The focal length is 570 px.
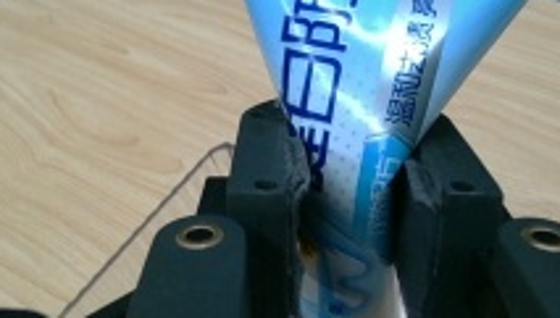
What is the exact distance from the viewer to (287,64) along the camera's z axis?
0.291 feet

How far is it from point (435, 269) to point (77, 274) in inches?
10.71

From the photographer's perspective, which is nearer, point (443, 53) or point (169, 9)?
point (443, 53)

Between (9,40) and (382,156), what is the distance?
451 mm

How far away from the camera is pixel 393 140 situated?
8.7 cm

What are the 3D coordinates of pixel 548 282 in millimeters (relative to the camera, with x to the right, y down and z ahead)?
(31, 14, 65)

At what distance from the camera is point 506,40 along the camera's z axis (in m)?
0.362

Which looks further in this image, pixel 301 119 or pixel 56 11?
pixel 56 11

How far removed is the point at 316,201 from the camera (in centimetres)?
9.2

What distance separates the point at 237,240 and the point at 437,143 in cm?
3.6

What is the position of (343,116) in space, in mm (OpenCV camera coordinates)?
(10, -7, 87)

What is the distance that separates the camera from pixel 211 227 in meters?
0.075

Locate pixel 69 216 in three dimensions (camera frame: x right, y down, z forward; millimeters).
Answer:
(-122, 33, 338)

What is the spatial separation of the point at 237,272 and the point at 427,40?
4.3cm

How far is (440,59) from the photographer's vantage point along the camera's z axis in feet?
0.272

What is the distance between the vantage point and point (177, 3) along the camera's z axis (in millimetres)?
453

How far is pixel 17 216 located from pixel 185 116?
4.58 inches

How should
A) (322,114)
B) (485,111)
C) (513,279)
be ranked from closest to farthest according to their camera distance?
(513,279) < (322,114) < (485,111)

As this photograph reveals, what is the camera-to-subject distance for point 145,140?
364 mm

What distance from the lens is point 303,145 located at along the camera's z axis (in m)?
0.091

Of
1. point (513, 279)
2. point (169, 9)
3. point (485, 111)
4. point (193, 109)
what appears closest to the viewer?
point (513, 279)

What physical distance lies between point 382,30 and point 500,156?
250 millimetres

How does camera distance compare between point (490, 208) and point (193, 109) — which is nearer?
point (490, 208)
